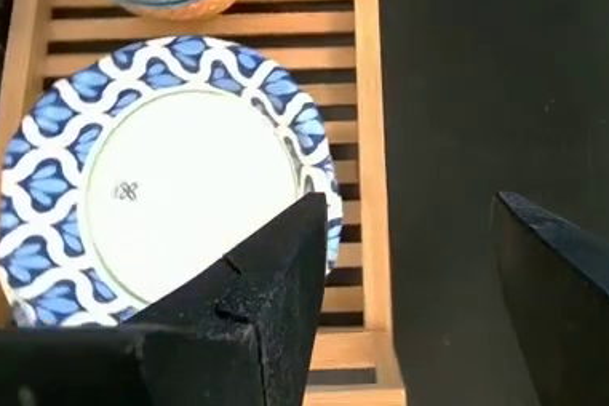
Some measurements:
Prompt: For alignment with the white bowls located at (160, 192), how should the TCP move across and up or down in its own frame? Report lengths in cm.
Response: left 14.1 centimeters, down 8.7 centimeters

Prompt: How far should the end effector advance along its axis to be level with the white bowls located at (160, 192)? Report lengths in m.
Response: approx. 0.185 meters

